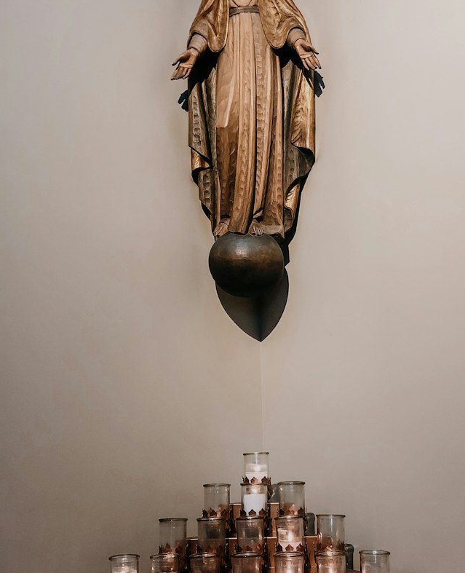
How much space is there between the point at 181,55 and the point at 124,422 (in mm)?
1464

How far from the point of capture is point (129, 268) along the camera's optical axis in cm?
328

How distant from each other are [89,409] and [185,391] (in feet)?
1.59

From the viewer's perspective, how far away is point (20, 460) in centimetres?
282

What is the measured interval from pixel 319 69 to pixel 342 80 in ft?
0.46

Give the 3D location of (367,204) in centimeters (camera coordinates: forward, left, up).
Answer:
(330, -54, 33)

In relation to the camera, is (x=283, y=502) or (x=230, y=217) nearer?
(x=283, y=502)

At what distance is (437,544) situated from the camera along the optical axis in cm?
288

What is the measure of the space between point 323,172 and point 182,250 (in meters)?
0.69

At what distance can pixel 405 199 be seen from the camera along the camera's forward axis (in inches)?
124

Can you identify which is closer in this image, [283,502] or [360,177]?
[283,502]

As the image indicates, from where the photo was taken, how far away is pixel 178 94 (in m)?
3.63

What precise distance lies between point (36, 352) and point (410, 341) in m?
1.35

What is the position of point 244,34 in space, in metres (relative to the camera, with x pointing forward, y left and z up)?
(3.46, -0.05, 1.06)

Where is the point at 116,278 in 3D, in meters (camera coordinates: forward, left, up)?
(3.23, 0.45, 0.03)

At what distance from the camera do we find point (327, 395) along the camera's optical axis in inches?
132

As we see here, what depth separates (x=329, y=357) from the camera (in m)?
3.37

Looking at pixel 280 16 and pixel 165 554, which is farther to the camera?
pixel 280 16

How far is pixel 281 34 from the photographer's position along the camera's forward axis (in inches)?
134

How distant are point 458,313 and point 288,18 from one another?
1441 mm

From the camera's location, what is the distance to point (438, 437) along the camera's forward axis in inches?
115
